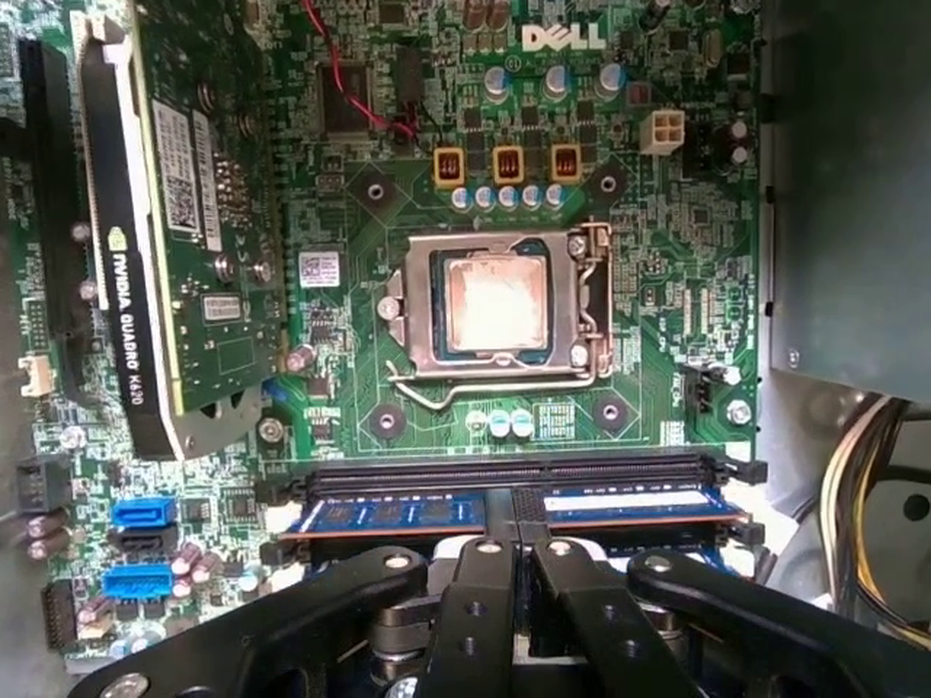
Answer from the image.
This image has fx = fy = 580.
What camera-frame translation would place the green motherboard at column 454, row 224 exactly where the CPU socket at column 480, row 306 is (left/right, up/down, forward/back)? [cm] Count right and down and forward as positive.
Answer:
(+0.8, +2.6, +0.0)
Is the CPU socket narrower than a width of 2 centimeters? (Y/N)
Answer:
N.
